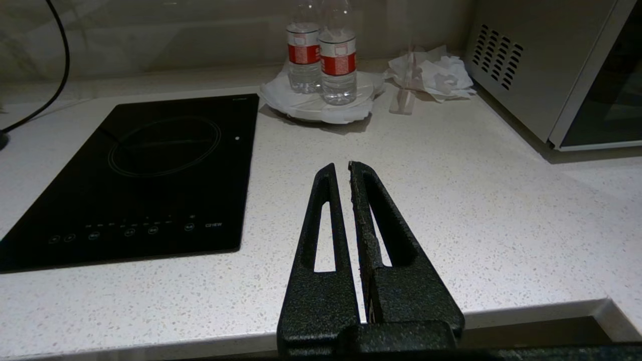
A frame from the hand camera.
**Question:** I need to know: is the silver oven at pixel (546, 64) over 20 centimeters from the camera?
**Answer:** Yep

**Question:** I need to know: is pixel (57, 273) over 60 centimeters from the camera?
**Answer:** Nope

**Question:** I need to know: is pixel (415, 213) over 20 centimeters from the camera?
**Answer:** Yep

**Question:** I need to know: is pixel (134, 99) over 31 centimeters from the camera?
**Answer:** Yep

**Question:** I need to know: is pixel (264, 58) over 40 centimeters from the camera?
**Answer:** Yep

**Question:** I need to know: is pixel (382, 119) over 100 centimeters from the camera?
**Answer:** Nope

